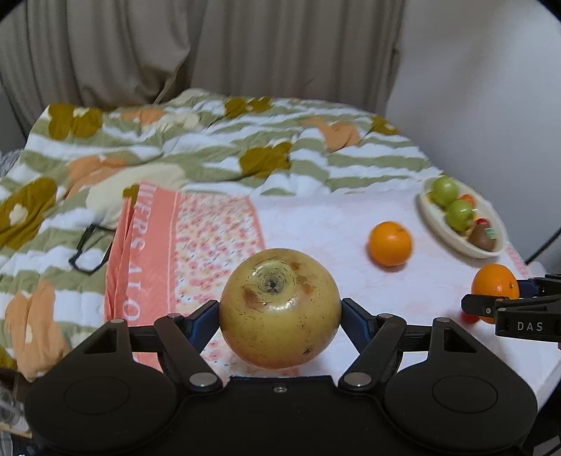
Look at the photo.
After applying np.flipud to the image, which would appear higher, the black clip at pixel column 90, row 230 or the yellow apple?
The yellow apple.
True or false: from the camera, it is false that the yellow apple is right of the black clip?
False.
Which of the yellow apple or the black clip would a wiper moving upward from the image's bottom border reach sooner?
The yellow apple.
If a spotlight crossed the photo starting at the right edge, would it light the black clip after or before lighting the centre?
After.
